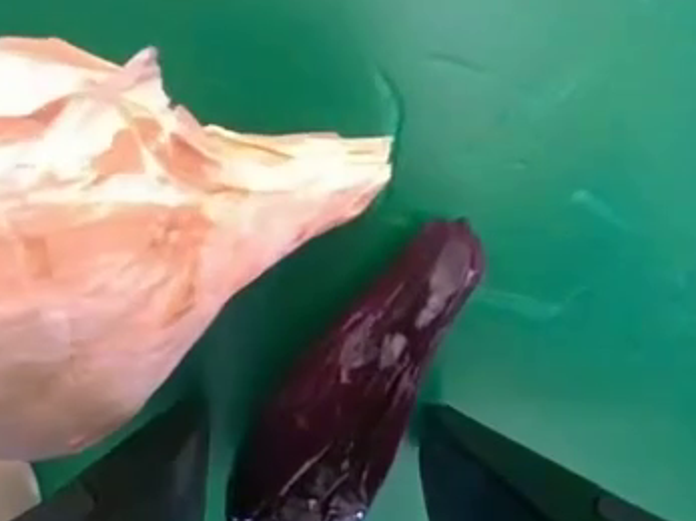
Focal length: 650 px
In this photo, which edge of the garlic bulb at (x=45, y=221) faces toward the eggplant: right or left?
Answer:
right
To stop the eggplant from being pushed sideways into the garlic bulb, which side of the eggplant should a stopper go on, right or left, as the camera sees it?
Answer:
left
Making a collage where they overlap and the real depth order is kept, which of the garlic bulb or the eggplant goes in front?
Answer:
the garlic bulb
